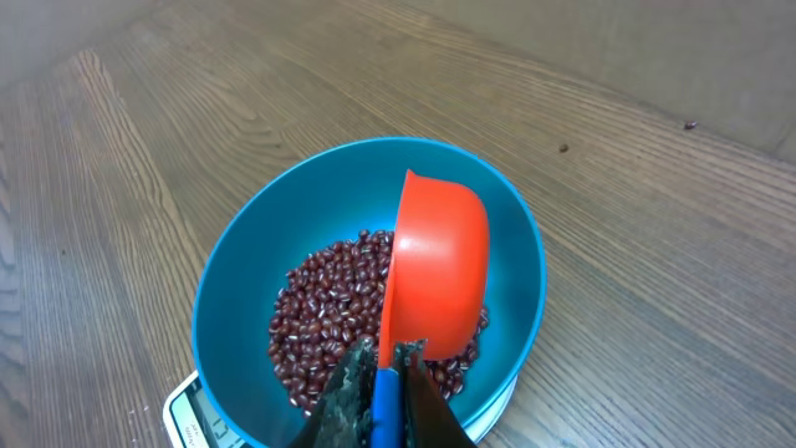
Q: How distant is the blue handle from the gripper fingertips? Report lengths in cm.
A: Approximately 2.3 centimeters.
Q: How distant is the scoop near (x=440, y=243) from the gripper fingertips? Report lengths in cm.
A: Approximately 3.7 centimeters.
Q: How distant is the blue bowl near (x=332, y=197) from the gripper fingertips? Report lengths in cm.
A: Approximately 17.4 centimeters.
